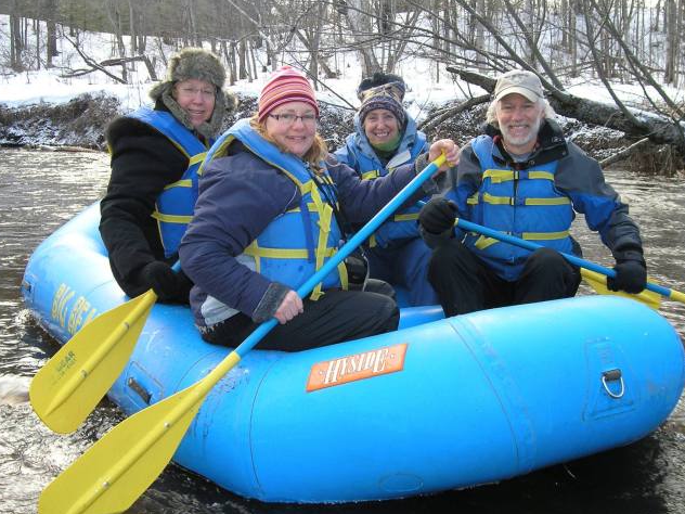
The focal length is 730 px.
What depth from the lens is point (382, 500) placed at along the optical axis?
7.63 ft

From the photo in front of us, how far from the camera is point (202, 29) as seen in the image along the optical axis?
21.8 m

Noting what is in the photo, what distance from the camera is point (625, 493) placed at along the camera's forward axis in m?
2.37

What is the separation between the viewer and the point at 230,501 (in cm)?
238

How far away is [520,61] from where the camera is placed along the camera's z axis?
403 cm

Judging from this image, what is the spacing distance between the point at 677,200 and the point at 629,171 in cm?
270

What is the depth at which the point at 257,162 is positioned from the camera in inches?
95.7

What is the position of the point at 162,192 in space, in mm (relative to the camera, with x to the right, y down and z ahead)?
(-752, -269, 3068)

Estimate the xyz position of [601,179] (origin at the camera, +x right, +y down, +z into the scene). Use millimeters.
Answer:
(1046, -314, 2970)

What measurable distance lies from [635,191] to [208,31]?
16.0m

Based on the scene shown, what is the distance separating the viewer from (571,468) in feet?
8.31

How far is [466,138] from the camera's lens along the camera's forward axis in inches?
489

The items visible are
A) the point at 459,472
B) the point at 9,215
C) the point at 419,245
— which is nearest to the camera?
the point at 459,472

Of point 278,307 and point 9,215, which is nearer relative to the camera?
point 278,307

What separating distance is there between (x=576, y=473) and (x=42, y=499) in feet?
5.61

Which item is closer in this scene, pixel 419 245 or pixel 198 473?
pixel 198 473

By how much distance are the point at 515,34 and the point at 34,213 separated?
5.46m

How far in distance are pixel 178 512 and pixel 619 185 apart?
821cm

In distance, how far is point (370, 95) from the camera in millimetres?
3548

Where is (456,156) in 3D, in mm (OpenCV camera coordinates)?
(447, -392, 2871)

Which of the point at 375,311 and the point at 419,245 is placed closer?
the point at 375,311

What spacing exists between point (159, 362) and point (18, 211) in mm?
5547

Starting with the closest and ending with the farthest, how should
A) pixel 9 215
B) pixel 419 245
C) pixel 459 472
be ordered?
pixel 459 472, pixel 419 245, pixel 9 215
